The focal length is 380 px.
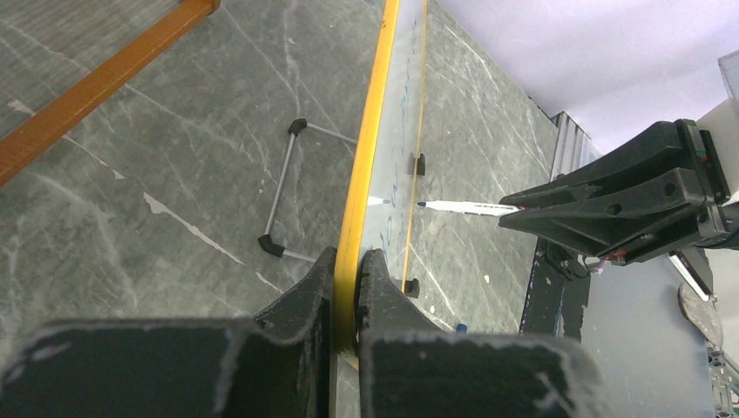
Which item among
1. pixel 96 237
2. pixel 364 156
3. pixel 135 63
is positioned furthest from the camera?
pixel 135 63

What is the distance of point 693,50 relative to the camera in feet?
2.031

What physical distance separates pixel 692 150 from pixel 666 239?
60 millimetres

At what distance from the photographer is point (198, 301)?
11.82 inches

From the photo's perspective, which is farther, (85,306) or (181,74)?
(181,74)

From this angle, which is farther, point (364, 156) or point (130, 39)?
point (130, 39)

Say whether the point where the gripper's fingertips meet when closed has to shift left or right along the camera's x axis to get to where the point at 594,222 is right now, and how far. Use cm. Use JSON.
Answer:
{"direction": "right", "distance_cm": 17.0}

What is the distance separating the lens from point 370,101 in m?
0.136

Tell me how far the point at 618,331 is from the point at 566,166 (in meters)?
0.299

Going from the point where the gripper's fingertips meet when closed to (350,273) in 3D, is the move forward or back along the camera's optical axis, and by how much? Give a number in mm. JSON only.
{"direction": "back", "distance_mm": 40}

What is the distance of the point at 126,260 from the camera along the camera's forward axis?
0.283 metres

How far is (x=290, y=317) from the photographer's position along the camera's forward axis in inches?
3.09

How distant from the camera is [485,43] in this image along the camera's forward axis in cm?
74.7

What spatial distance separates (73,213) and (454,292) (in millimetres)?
377

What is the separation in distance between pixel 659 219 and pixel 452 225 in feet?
0.868

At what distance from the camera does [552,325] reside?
51.7cm

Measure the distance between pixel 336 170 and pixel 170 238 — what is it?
0.594 ft

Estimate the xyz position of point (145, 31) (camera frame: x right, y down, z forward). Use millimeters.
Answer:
(-210, -169, 350)

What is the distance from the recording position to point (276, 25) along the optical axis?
44.0 cm

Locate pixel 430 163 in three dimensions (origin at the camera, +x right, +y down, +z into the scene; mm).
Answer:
(83, -65, 506)

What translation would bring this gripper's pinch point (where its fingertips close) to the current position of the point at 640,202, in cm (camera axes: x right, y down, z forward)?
(17.7, -2.3, 8.4)

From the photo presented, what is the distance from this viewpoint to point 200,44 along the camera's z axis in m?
0.378

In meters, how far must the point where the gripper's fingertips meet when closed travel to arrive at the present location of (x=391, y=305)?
0.064

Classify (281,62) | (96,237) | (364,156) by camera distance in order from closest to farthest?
(364,156) → (96,237) → (281,62)

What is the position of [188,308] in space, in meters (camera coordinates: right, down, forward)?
(-0.141, 0.076, 0.294)

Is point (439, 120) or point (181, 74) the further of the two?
point (439, 120)

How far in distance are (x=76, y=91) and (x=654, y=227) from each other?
0.435 metres
